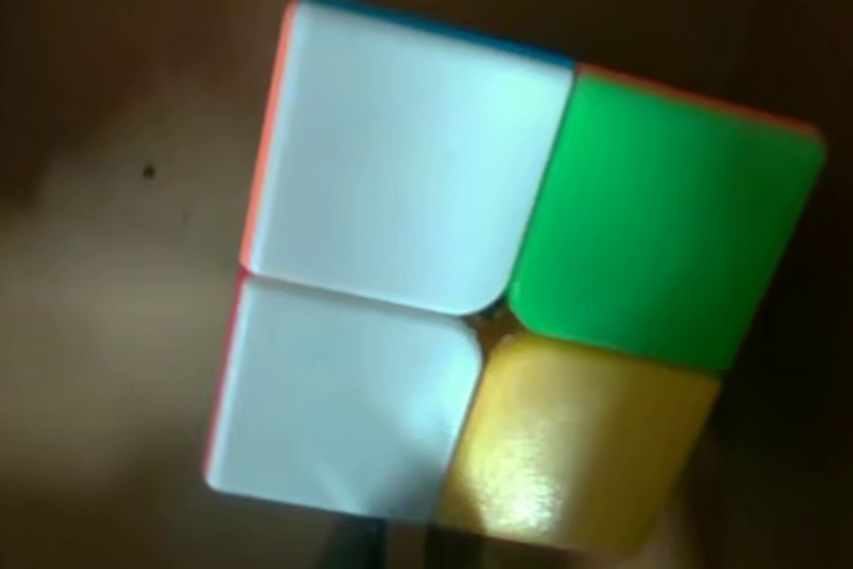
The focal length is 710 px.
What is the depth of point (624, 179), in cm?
7.0
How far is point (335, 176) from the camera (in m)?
0.069
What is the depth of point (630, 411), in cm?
7.9
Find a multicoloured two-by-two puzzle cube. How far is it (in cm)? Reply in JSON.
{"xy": [485, 172], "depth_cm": 6.9}
